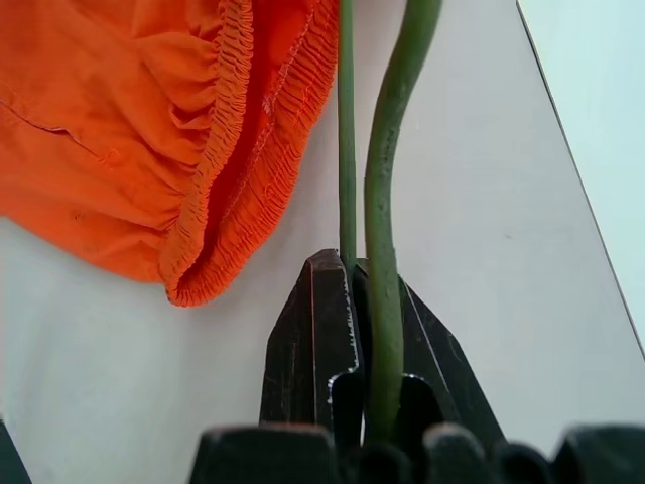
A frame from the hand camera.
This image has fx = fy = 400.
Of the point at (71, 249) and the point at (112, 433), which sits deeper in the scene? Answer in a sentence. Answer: It's the point at (112, 433).
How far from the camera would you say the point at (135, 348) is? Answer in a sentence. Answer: I'd estimate 0.201 meters.
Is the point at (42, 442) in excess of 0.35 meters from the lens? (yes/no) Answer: no
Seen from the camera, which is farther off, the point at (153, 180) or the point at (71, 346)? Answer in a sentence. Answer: It's the point at (71, 346).
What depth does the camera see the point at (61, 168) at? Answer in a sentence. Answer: The point at (61, 168) sits about 0.159 meters away.
